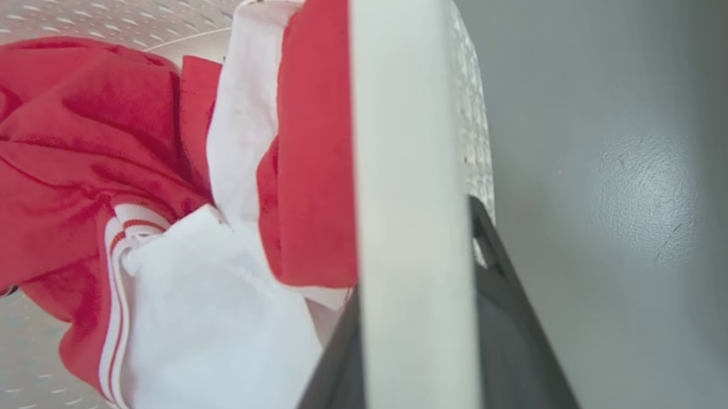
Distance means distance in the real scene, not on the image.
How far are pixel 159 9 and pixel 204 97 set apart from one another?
0.163ft

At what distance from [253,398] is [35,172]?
0.386 ft

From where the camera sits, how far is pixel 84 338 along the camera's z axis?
0.690 feet

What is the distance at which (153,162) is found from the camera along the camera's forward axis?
0.194 m

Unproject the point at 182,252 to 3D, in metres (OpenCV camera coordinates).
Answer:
(-0.064, 0.017, 0.176)

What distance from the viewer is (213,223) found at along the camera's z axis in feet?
0.563

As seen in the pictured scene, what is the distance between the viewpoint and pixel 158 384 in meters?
0.196

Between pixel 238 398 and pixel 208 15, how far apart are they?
0.542 feet

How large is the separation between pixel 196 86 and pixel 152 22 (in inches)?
1.84

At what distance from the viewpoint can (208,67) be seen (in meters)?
0.201

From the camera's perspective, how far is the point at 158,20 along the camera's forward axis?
21.6 centimetres

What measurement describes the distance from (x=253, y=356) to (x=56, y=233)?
0.091 m

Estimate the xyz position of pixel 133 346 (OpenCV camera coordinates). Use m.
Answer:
(-0.088, 0.055, 0.191)

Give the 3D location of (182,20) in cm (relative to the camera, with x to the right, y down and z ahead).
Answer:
(-8.3, -8.5, 21.5)

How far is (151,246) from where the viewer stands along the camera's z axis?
0.178 m

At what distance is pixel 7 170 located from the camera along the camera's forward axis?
0.183 metres

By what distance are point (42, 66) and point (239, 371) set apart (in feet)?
0.479

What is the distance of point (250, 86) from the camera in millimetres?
179
